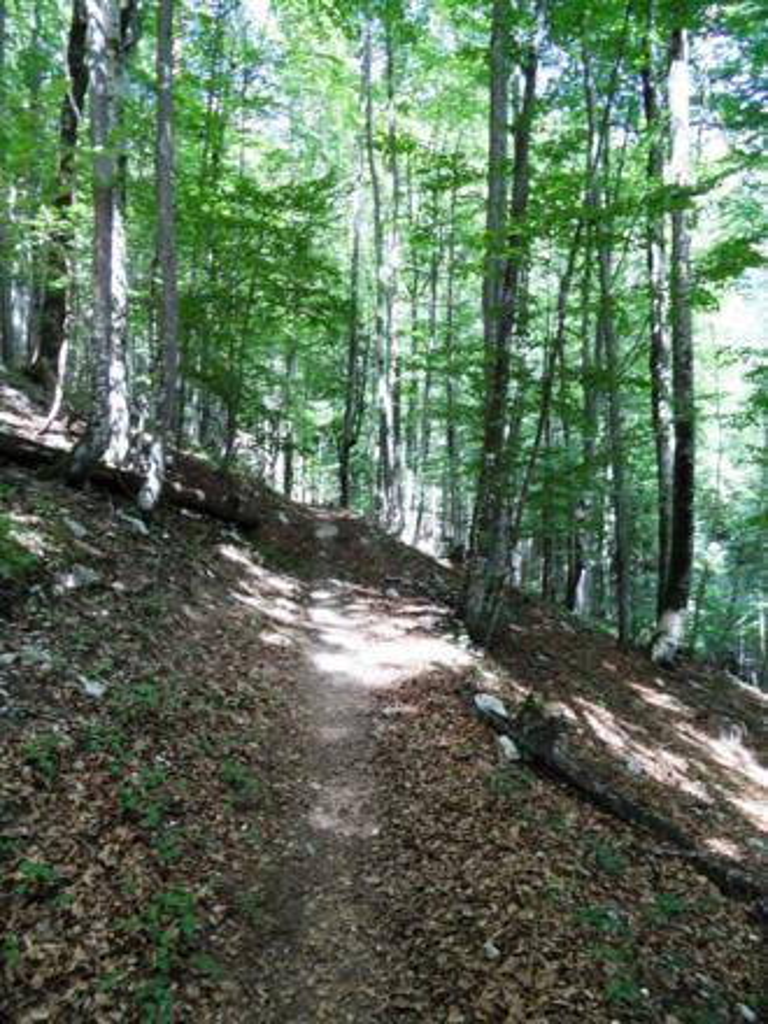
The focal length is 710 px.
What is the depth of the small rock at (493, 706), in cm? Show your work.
Endpoints: (473, 702), (507, 711)
Actual span ≈ 24.3 cm
Apparent span = √((507 - 473)² + (711 - 702)²) = 35 px
Distance = focal length × actual span / apparent span = 710 × 24.3 / 35 = 492.9 cm
